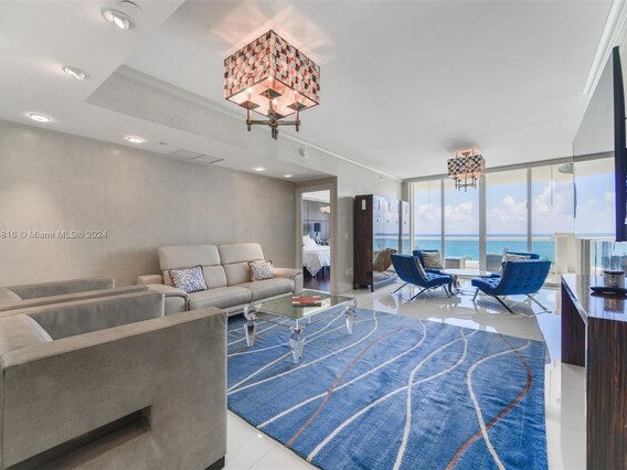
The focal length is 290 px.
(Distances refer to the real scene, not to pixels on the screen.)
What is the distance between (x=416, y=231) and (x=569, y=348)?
228 inches

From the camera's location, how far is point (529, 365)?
2.54 metres

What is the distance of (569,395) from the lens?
6.99ft

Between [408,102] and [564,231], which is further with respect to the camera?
[564,231]

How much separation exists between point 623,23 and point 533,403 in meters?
2.70

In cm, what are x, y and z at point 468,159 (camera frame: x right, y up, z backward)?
(275, 134, -508)

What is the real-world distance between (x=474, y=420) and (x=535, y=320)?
282cm

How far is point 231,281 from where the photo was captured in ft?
14.8

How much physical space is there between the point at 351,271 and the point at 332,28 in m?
4.72

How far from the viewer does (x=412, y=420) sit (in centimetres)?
184

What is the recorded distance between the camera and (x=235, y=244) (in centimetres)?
494

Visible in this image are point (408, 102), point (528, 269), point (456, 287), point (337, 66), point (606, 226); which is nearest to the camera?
point (606, 226)

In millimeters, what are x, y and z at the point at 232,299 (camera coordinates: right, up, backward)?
(-1042, -832, -3754)

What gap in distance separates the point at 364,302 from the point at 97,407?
4.28 metres

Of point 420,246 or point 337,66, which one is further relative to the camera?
point 420,246

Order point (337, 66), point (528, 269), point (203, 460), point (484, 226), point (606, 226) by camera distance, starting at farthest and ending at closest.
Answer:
1. point (484, 226)
2. point (528, 269)
3. point (337, 66)
4. point (606, 226)
5. point (203, 460)

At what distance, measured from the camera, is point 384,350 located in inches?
115

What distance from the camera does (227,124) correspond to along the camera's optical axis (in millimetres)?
3677

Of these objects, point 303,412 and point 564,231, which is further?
point 564,231

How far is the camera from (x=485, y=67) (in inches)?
105

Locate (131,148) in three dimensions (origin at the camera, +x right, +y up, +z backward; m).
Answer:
(-2.41, 1.15, -3.89)

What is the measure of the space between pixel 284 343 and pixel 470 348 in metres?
1.94

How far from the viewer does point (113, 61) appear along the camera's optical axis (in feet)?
6.74
